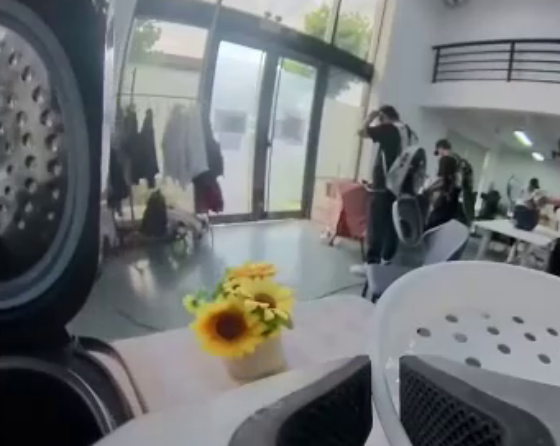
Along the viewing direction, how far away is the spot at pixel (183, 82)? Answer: Approximately 2.81 metres.
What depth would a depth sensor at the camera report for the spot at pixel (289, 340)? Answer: Approximately 0.46 metres.
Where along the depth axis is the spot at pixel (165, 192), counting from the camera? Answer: Approximately 2.73 metres.
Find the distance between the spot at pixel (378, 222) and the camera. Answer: Approximately 2.06 metres.
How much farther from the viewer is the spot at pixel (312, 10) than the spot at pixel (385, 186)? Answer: Approximately 1.10 metres.
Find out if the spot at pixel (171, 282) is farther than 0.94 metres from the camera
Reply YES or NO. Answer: YES.
